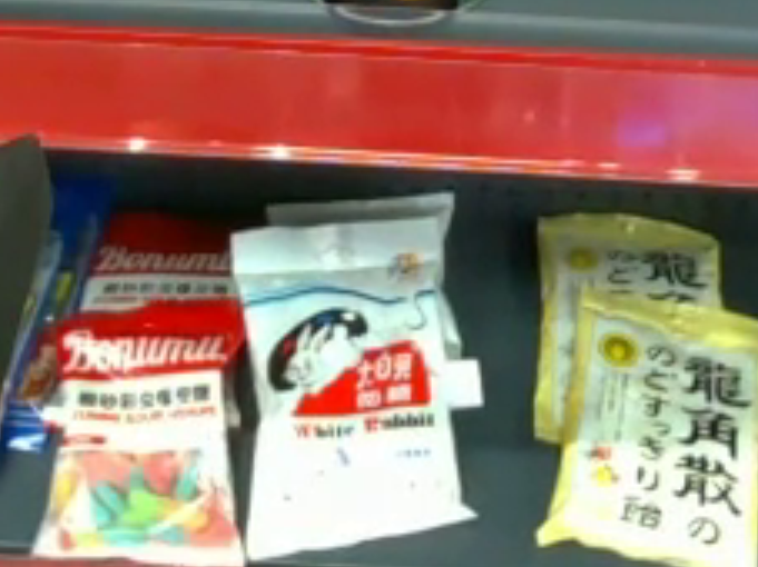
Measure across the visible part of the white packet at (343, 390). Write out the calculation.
Physical size ~ 21.0 cm
Edge pixels: (325, 228), (360, 540)
Size in the image = sqrt((360 - 325)**2 + (540 - 228)**2) = 314 px
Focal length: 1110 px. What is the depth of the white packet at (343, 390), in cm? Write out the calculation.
Distance = focal length * physical size / size in the image = 1110 * 21.0 / 314 = 74.2 cm
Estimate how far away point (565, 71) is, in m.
0.347
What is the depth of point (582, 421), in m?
0.708
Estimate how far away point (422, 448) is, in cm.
69.6
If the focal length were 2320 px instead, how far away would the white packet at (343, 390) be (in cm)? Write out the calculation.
Distance = focal length * physical size / size in the image = 2320 * 21.0 / 314 = 155.2 cm
